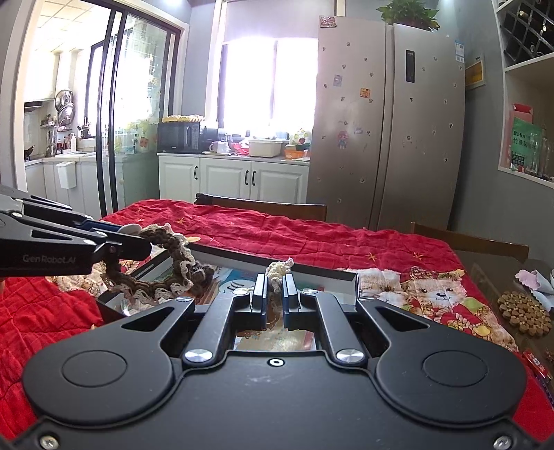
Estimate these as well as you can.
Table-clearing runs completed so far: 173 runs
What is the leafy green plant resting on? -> The plant is on top of the tall silver refrigerator.
Say whether the red quilt near (311, 235) is located less than 1 m from the camera that shot this. Write 1 for yes and 0 for no. -> 1
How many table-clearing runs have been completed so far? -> 173 runs
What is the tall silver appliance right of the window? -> A refrigerator
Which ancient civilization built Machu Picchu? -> The Inca
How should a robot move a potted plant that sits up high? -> Grip the pot gently, keep upright
